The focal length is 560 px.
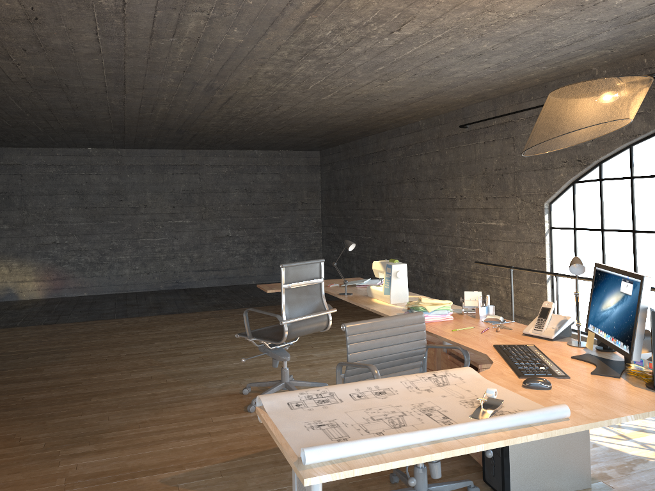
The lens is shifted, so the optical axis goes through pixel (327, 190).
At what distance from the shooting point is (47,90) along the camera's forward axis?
5153mm

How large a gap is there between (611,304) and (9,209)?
9797mm

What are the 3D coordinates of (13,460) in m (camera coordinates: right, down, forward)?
(-1.78, 1.53, 3.20)

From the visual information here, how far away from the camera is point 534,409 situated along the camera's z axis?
67.4 inches

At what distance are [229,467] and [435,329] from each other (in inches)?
53.0

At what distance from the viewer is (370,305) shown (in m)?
3.75

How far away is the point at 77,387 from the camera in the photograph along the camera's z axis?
4514 mm

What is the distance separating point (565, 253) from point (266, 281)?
20.8 m

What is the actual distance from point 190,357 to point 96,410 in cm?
139

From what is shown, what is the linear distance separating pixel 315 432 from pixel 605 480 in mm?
1975

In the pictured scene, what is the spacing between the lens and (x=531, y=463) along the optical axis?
2671mm

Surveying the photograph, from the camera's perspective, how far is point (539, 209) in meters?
5.43

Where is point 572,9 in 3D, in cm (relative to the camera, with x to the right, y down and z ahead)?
(143, -106, 330)

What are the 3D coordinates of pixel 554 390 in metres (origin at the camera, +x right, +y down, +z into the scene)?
(0.80, 0.70, 1.99)

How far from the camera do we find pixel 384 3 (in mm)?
3121

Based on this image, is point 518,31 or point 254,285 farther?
point 254,285

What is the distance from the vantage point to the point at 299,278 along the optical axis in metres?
4.00

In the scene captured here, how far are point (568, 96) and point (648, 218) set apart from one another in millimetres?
21404

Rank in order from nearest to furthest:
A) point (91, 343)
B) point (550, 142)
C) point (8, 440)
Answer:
1. point (550, 142)
2. point (8, 440)
3. point (91, 343)

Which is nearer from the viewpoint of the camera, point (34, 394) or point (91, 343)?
point (34, 394)

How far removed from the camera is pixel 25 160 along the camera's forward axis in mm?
9677

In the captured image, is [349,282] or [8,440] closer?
[8,440]

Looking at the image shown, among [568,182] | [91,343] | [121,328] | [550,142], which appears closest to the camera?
[550,142]
